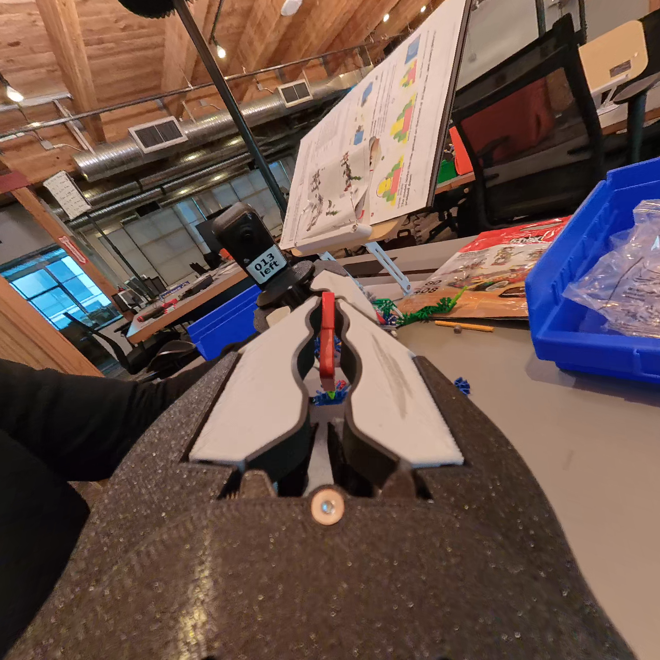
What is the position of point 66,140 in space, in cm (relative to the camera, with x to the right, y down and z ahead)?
(-368.2, -264.9, 387.0)

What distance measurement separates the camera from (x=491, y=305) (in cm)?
37.5

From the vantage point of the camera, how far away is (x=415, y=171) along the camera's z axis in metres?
0.36

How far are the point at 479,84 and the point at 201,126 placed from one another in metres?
4.91

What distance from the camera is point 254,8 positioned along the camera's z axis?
3709 mm

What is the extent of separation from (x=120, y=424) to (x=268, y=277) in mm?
287

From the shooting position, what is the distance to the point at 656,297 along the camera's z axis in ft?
0.76

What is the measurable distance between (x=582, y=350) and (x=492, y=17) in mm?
7725

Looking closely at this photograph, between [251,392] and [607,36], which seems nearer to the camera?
[251,392]

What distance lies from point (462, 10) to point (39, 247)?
22.799ft

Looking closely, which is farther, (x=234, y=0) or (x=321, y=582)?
(x=234, y=0)

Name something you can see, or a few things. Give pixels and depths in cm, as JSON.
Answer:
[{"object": "red connector", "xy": [327, 342], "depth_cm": 12.8}]

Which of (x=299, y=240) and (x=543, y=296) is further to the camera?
(x=299, y=240)

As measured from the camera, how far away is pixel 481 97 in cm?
108.0

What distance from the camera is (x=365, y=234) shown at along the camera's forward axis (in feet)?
1.38

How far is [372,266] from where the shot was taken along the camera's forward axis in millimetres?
832

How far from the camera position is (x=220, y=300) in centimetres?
107.6

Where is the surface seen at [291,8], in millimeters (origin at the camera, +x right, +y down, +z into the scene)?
(-476, -3965, 3411)
